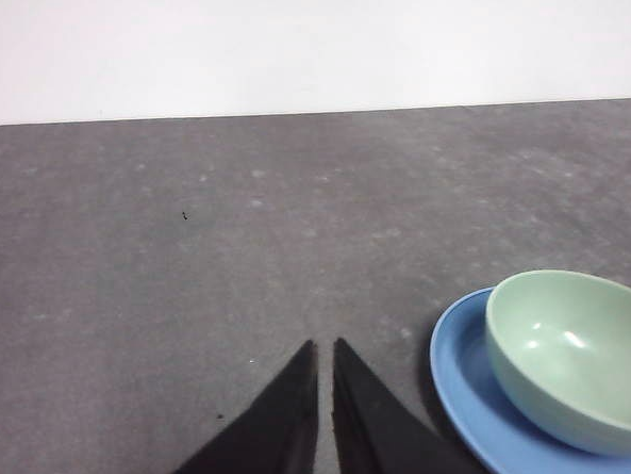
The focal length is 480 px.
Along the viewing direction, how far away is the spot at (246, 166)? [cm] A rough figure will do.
That's 61 centimeters.
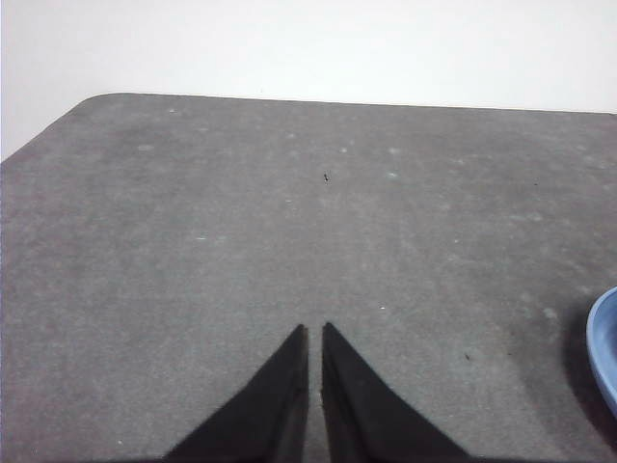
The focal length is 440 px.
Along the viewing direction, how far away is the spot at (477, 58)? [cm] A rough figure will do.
That's 70 centimeters.
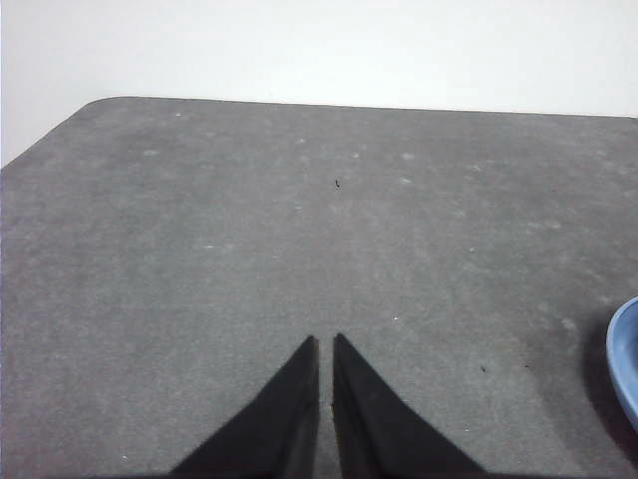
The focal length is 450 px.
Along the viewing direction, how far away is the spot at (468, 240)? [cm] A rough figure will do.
That's 40 centimeters.
